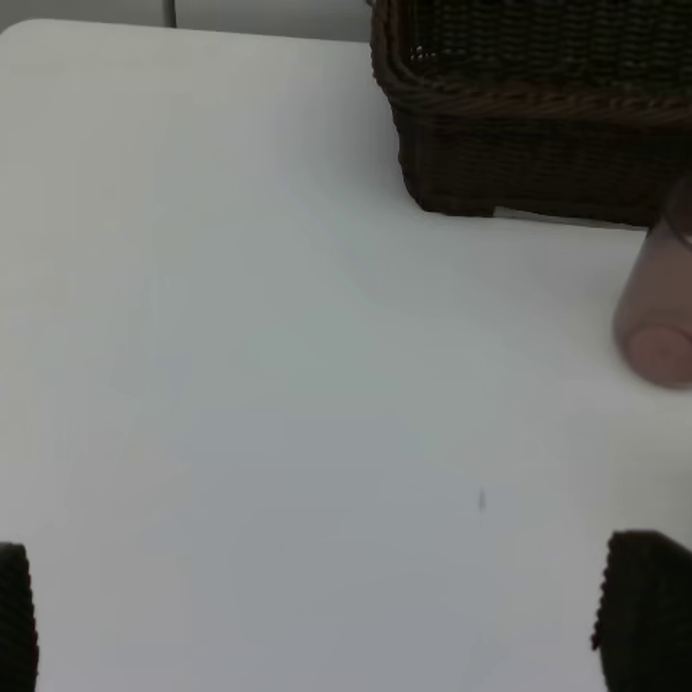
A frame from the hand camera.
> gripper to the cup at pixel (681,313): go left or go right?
Hmm, right.
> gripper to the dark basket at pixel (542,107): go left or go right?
Hmm, right.
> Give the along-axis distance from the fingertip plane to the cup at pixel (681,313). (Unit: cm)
28.8 centimetres in the pointing direction.
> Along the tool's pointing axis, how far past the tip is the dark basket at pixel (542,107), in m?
0.358 metres forward.
